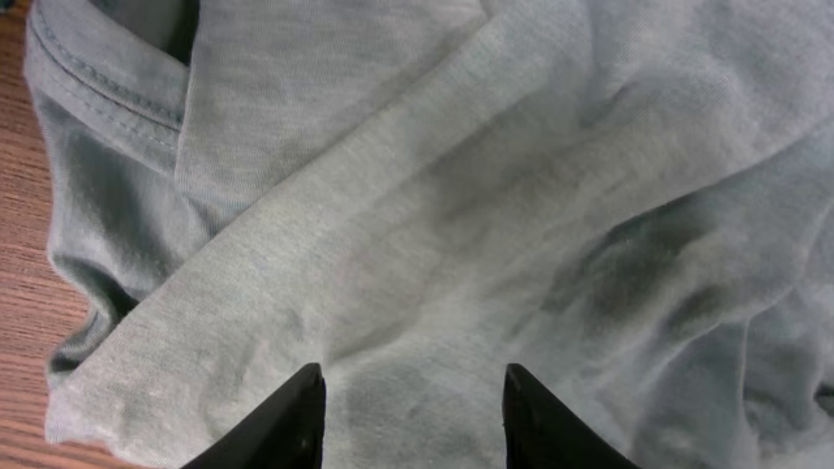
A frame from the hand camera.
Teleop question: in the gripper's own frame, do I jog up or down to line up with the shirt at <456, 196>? Up
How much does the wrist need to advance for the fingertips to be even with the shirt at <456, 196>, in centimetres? 4.6 centimetres
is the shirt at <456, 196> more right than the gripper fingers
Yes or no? Yes
